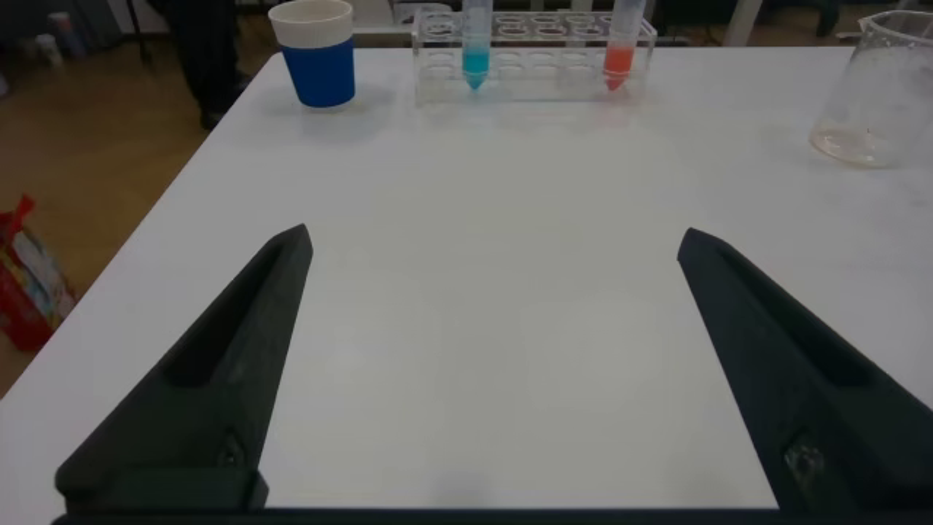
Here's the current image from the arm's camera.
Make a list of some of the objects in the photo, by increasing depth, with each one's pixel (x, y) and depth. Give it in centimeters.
1. glass beaker: [881, 105]; 37.2 cm
2. blue and white cup: [314, 37]; 42.3 cm
3. clear plastic test tube: [626, 25]; 44.9 cm
4. clear plastic test tube: [481, 45]; 46.0 cm
5. clear test tube rack: [534, 56]; 54.7 cm

